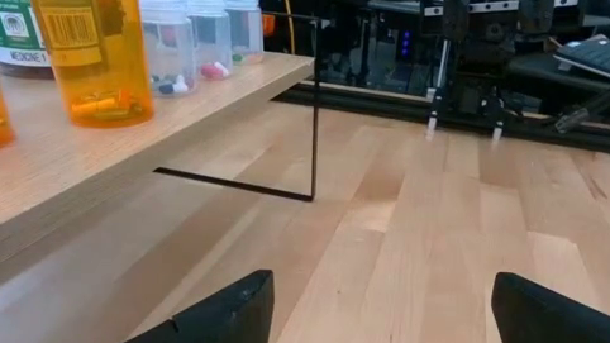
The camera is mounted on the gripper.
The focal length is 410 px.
I'm teleoperating. How do I nudge the gripper in its own frame to get to the orange bottle?
11.6 cm left, 6.4 cm up and 8.7 cm forward.
